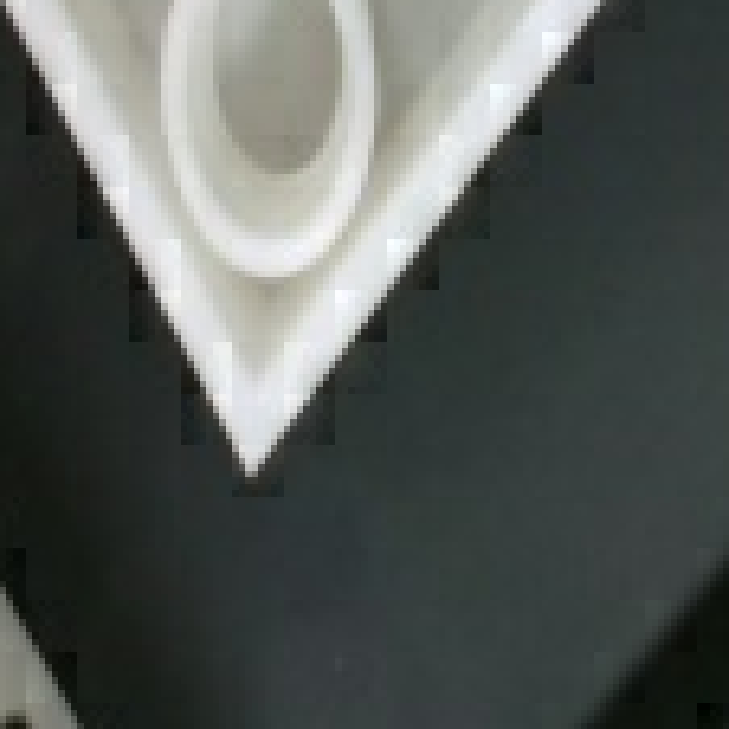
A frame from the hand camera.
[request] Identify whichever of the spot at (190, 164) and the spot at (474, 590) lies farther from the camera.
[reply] The spot at (474, 590).
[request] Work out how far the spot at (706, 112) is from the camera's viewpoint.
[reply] 0.184 m.
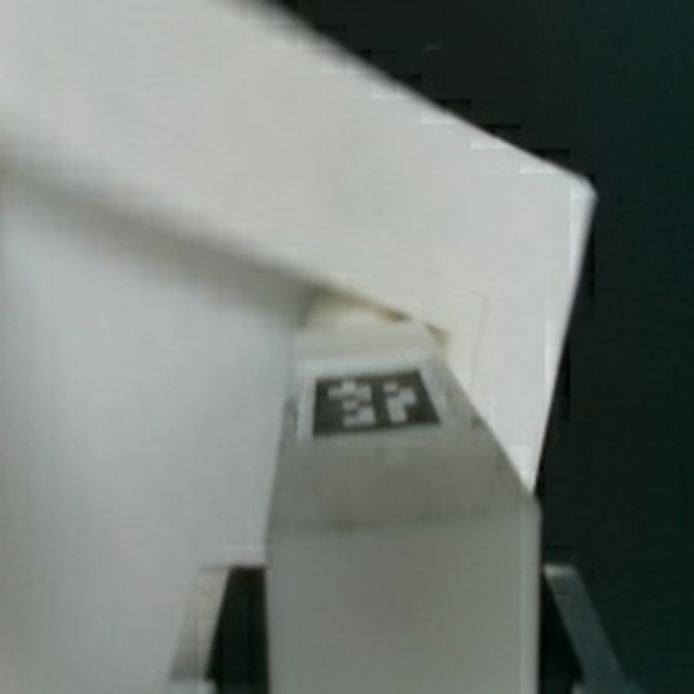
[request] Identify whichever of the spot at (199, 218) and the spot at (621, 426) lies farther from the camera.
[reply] The spot at (621, 426).
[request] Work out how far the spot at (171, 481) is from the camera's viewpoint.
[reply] 0.150 m.
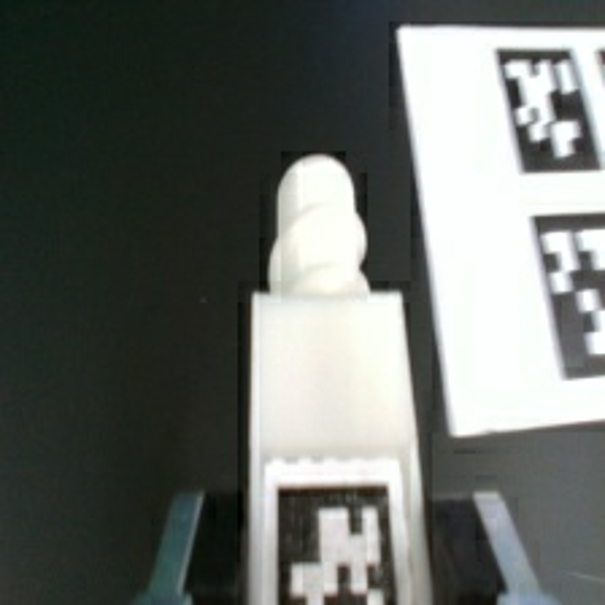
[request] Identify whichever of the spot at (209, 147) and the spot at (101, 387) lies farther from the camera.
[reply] The spot at (209, 147).
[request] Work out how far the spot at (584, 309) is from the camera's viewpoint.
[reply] 0.188 m.
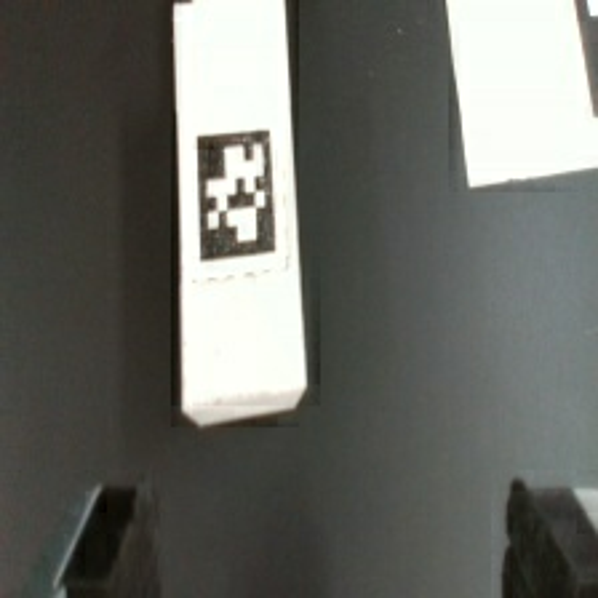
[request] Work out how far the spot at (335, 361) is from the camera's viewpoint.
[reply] 0.137 m.
